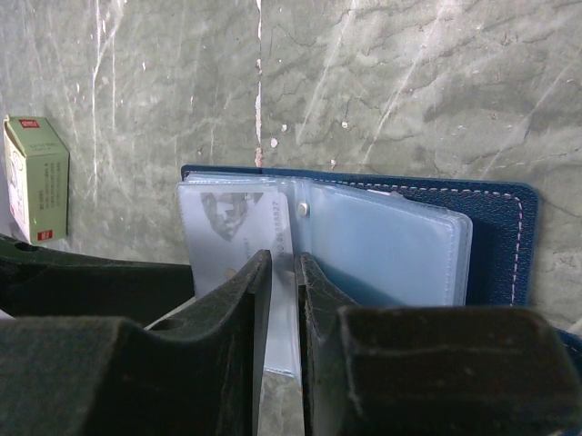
> Need to know the nearer one: the spot at (455, 172) or the spot at (152, 218).
The spot at (455, 172), by the look of it.
> Not the pixel distance, the real one: how far is the spot at (344, 175) from the spot at (238, 34), in centimeters?
approx 7.6 centimeters
> Kindly provide the distance between the spot at (357, 121) and the spot at (511, 263). [centimeters]
I get 6.5 centimeters.
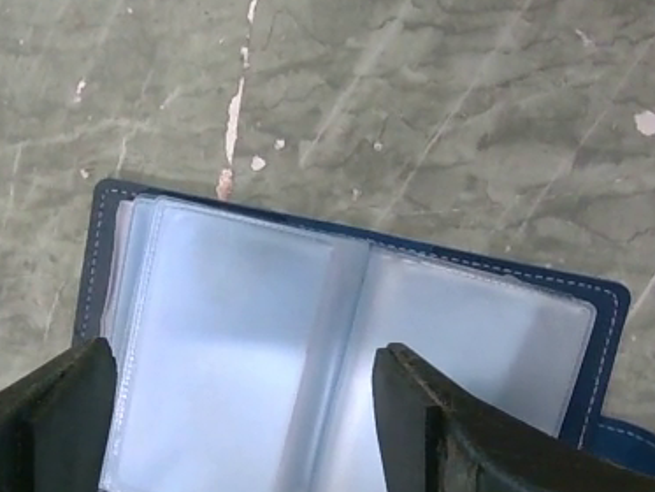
> Need to know the nearer one: the spot at (529, 475) or the spot at (255, 485).
The spot at (529, 475), by the look of it.
> Not the pixel distance, the real one: how far is the spot at (255, 485) from the spot at (348, 468), in centimeters?
approx 3.0 centimeters
> Kindly provide the distance between the spot at (287, 287) and the spot at (506, 317). [centimeters]
I get 6.6 centimeters.
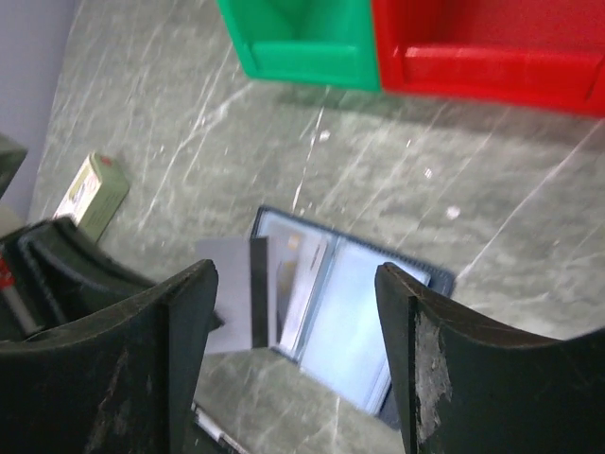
> Need to know the nearer one: the spot at (305, 168) or the spot at (200, 343).
The spot at (200, 343), by the look of it.
> Not the pixel distance, the real one: how far is the spot at (11, 147) from the spot at (180, 436), in centimeters?
approx 17.7 centimeters
> Kindly provide the distance between the spot at (207, 267) and the spot at (115, 320). [centimeters]
I get 5.4 centimeters.
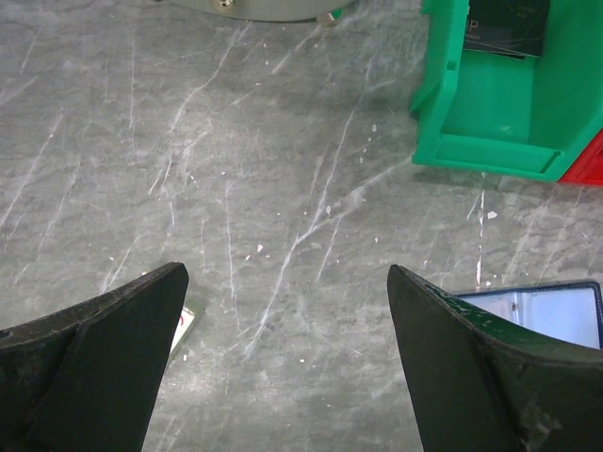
> Not the pixel distance, the real one: how far is the spot at (406, 149) from the spot at (218, 410), in centimeters?
approx 27.7 centimeters
> Kindly provide the distance between the spot at (413, 339) and the spot at (266, 136). [centimeters]
I get 23.7 centimeters.
